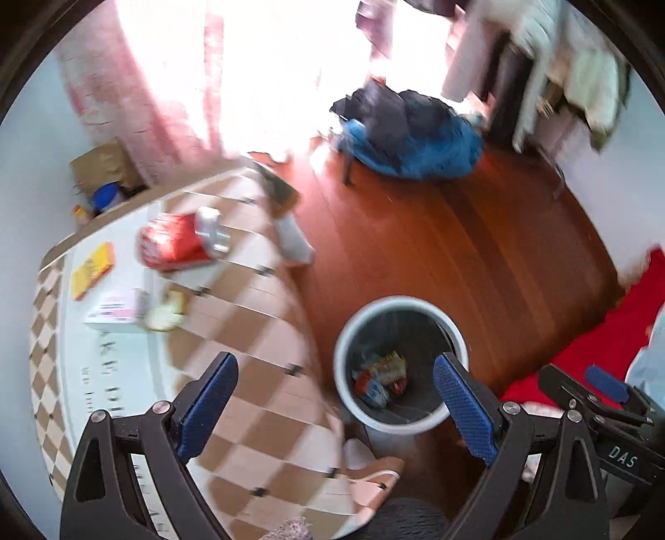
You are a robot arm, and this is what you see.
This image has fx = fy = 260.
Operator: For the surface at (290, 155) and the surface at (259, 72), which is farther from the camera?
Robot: the surface at (290, 155)
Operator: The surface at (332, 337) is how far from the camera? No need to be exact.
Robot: 72 cm
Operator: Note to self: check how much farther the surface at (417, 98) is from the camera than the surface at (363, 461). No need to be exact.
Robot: 38 cm
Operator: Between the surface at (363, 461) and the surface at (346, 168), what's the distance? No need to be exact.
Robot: 91 cm
